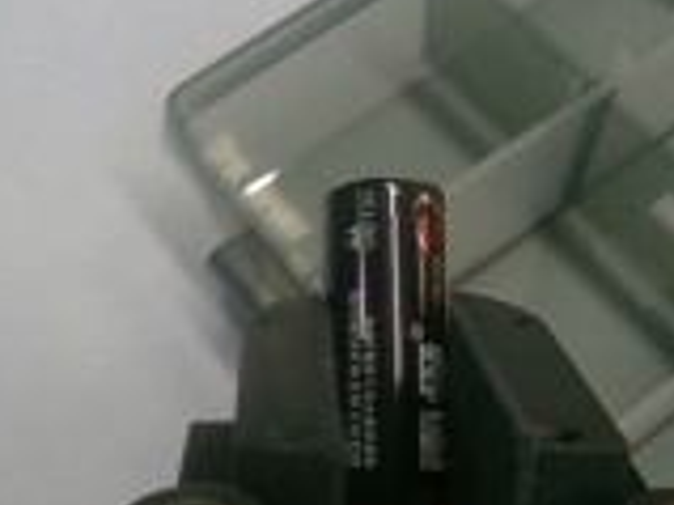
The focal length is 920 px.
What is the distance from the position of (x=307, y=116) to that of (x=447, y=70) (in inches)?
1.43

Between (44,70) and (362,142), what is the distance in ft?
0.271

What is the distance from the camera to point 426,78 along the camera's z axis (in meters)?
0.222

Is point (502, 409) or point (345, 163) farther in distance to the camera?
point (345, 163)

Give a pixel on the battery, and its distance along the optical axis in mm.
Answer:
(387,401), 94 mm

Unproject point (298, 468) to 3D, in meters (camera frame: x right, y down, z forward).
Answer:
(-0.003, 0.017, 0.073)

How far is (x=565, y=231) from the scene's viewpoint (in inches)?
7.94

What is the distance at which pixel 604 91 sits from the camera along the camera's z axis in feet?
0.555

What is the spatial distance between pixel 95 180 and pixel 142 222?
17 mm

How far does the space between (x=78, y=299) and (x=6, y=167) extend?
4.1 centimetres

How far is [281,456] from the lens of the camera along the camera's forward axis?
0.240 feet

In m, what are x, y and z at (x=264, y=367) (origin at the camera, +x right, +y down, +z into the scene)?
(-0.007, 0.011, 0.087)

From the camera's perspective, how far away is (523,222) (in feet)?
0.644

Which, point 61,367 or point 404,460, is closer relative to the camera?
point 404,460

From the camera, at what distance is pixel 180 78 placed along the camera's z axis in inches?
8.98

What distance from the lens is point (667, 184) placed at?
0.673 ft

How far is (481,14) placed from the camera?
196mm

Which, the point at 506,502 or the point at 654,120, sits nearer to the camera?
the point at 506,502
